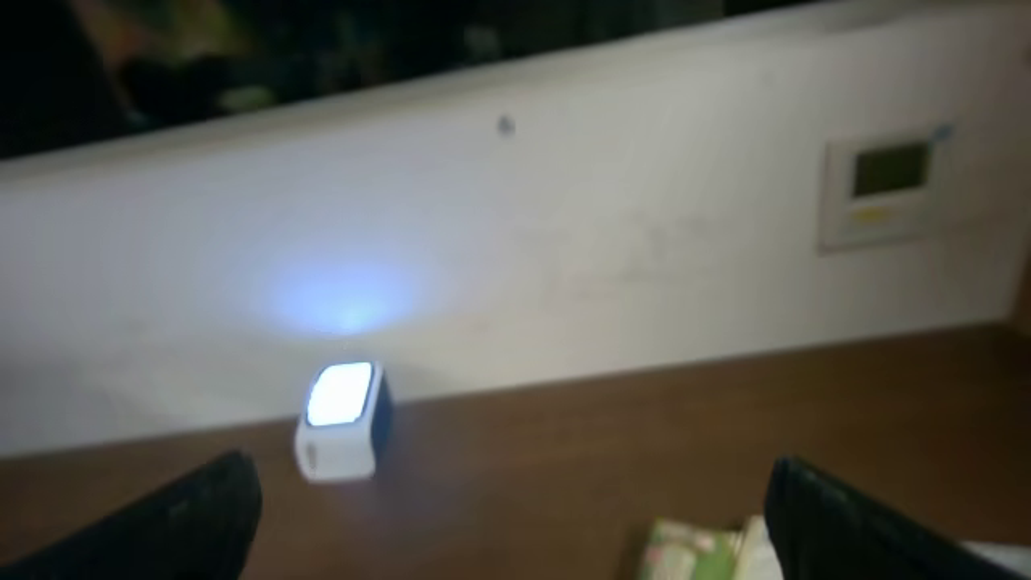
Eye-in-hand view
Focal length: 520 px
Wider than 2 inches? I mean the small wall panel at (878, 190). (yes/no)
Yes
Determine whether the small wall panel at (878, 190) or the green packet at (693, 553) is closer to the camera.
The green packet
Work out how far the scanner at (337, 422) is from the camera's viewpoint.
23.1 inches
